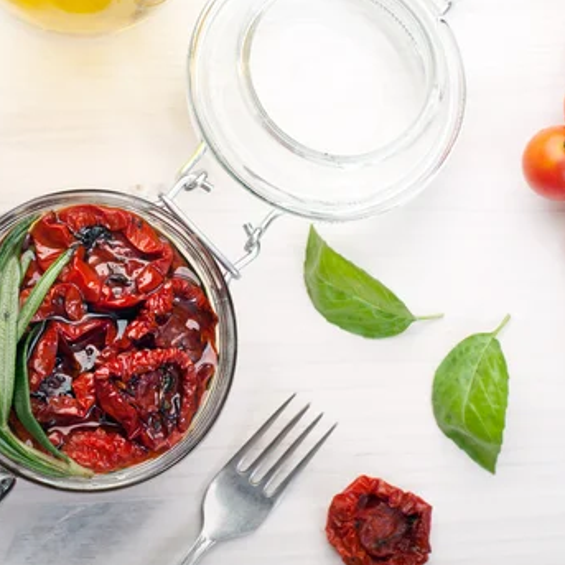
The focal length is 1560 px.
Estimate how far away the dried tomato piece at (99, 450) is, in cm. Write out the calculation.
Opposite edges: (62, 446), (147, 457)
Real size: about 2.8 cm
Apparent size = sqrt((147 - 62)^2 + (457 - 446)^2) = 86 px
Distance = focal length * real size / apparent size = 1560 * 2.8 / 86 = 50.8 cm
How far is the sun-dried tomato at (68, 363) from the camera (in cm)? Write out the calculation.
Opposite edges: (81, 321), (49, 421)
Real size: about 3.5 cm
Apparent size = sqrt((81 - 49)^2 + (421 - 321)^2) = 105 px
Distance = focal length * real size / apparent size = 1560 * 3.5 / 105 = 52.0 cm
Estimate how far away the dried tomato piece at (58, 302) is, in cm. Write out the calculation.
Opposite edges: (36, 311), (85, 311)
Real size: about 1.6 cm
Apparent size = 85 - 36 = 49 px
Distance = focal length * real size / apparent size = 1560 * 1.6 / 49 = 50.9 cm
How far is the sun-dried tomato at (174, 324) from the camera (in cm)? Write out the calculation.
Opposite edges: (127, 324), (213, 342)
Real size: about 3.0 cm
Apparent size = sqrt((213 - 127)^2 + (342 - 324)^2) = 88 px
Distance = focal length * real size / apparent size = 1560 * 3.0 / 88 = 53.2 cm
